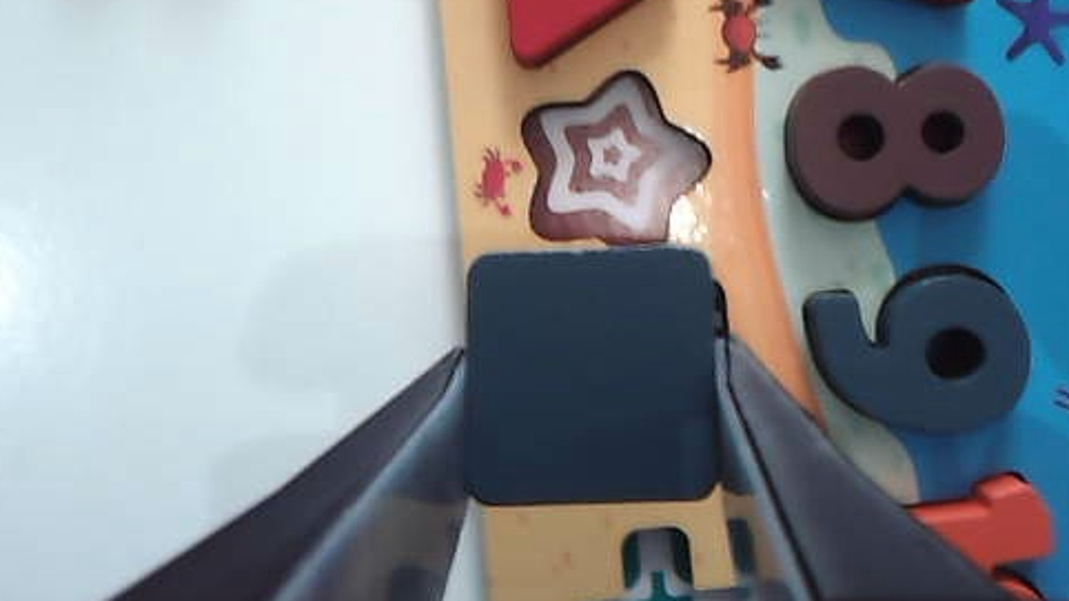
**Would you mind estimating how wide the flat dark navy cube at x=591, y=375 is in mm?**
28mm

